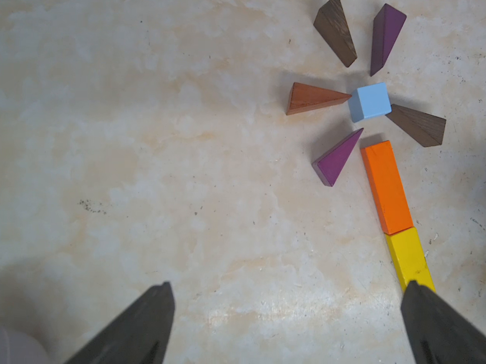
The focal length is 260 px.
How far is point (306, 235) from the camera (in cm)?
26.9
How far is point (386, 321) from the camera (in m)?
0.27
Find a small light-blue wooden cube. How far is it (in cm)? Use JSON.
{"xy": [369, 101], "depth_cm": 25.3}
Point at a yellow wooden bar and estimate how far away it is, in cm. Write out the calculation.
Location: (409, 259)
Opposite edges: (394, 267), (425, 258)
Span in pixels = √((425 - 394)² + (267 - 258)²) = 32 px
Real span ≈ 3.3 cm
Distance from the camera = focal length × real span / span in pixels = 260 × 3.3 / 32 = 26.8 cm
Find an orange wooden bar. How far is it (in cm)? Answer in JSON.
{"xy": [386, 186], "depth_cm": 26.7}
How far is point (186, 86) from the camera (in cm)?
26.3
